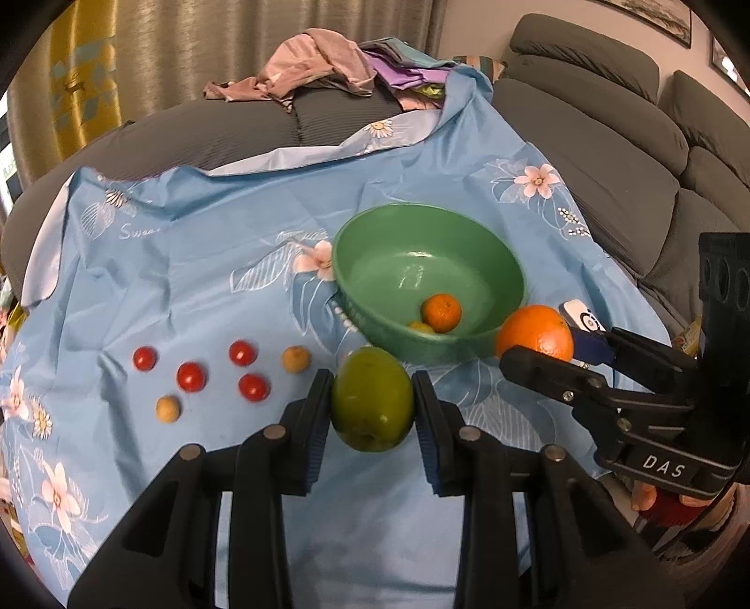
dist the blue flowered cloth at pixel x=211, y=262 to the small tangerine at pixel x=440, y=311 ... 308 mm
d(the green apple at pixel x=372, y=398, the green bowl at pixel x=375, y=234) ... 276 mm
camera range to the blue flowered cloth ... 348 mm
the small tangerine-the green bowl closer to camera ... The small tangerine
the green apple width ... 30 mm
